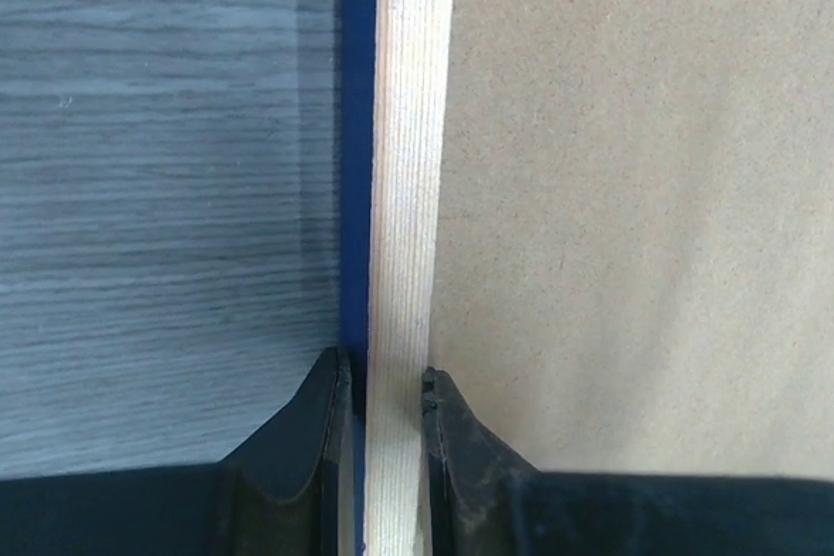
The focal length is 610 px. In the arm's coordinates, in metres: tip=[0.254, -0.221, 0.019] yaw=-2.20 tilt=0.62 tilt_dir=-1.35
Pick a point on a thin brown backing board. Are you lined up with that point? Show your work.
Thin brown backing board: pixel (722, 233)
Going straight down, the gripper lands at: (394, 381)
Error right in the image ≈ 0.114 m
Error up in the image ≈ 0.021 m
Image right, in the arm's axes = (cos(yaw), sin(yaw)) = (cos(-2.20), sin(-2.20)) = (-0.589, -0.808)
Image up, in the arm's axes = (-sin(yaw), cos(yaw)) = (0.808, -0.589)
Move = error right × image right + error up × image up = 0.114 × (-0.589, -0.808) + 0.021 × (0.808, -0.589) = (-0.050, -0.104) m
Target = tip + move = (0.254, -0.221) + (-0.050, -0.104) = (0.204, -0.325) m
Length of the move = √((-0.050)² + (-0.104)²) = 0.115 m
Lined up (within 0.02 m)? 0.115 ≥ 0.02, so no
